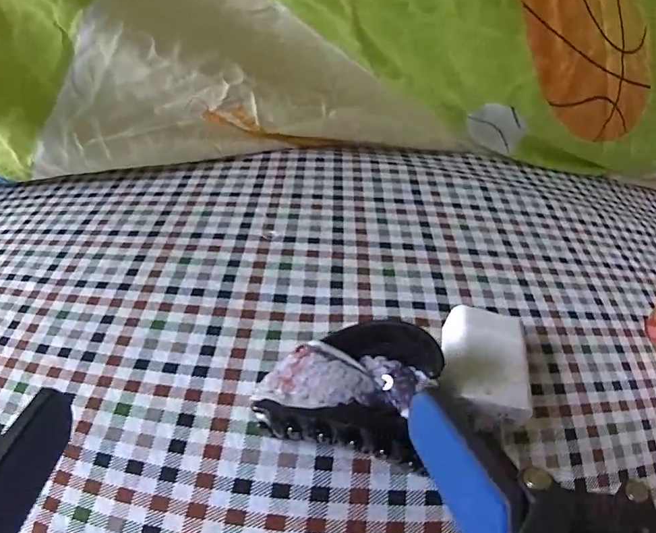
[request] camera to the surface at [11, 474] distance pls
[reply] ~5.9 cm
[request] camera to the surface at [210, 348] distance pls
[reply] ~17.8 cm
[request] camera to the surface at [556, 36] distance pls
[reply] ~23.4 cm
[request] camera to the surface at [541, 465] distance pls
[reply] ~14.2 cm
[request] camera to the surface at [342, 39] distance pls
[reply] ~25.2 cm
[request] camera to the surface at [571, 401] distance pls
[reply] ~16.6 cm
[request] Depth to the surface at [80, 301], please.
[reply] ~19.1 cm
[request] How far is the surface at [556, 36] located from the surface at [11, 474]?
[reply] ~36.2 cm
